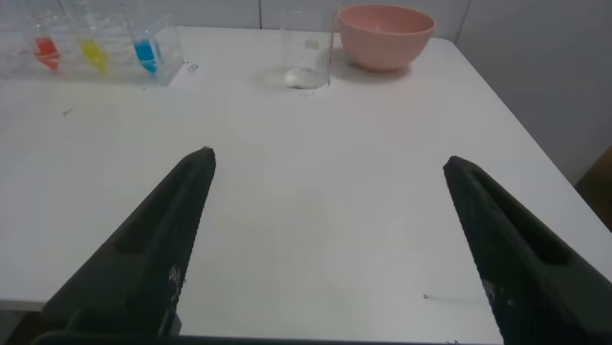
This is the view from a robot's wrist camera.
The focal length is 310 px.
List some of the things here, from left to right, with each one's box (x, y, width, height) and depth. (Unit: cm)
- clear tube: [13, 0, 48, 72], 45.5 cm
- clear tube: [57, 0, 51, 74], 42.2 cm
- clear glass beaker: [280, 0, 58, 89], 40.8 cm
- pink bowl: [339, 5, 96, 65], 42.6 cm

